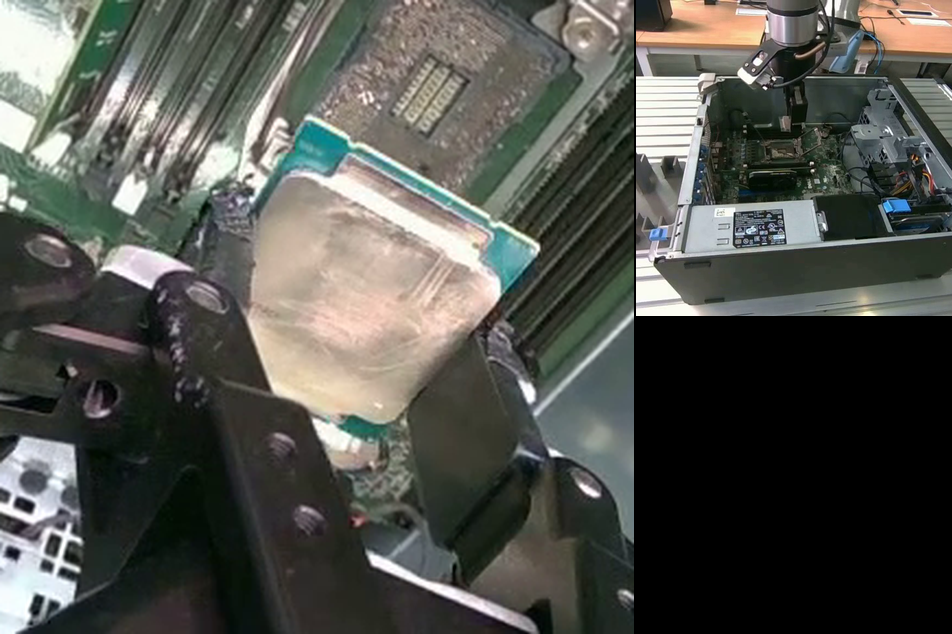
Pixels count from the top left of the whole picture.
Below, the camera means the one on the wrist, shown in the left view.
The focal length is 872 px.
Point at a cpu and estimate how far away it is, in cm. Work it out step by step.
Pixel: (372, 287)
Opposite edges: (254, 226), (455, 346)
Apparent span = sqrt((455 - 254)**2 + (346 - 226)**2) = 234 px
Physical span ~ 4.1 cm
Distance = focal length * physical span / apparent span = 872 * 4.1 / 234 = 15.3 cm
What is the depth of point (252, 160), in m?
0.245
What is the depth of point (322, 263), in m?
0.142
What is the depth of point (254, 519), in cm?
7.6
